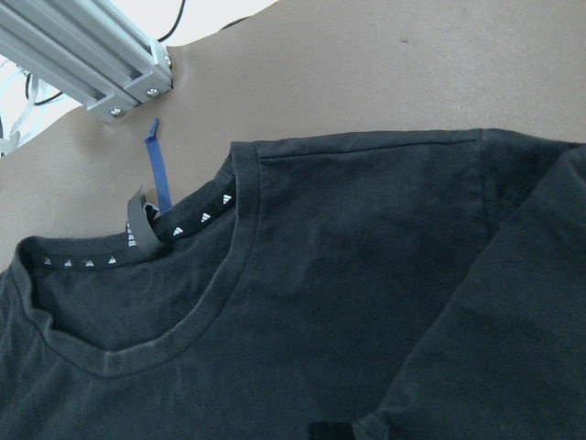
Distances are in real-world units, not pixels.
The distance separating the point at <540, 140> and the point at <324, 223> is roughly 119 millimetres.
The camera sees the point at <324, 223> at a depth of 243 millimetres.
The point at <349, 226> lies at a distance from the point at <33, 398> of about 243 millimetres.
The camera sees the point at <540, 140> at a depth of 215 millimetres.
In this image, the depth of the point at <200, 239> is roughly 269 millimetres.
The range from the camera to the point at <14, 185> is 351 millimetres.
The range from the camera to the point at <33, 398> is 285 millimetres.
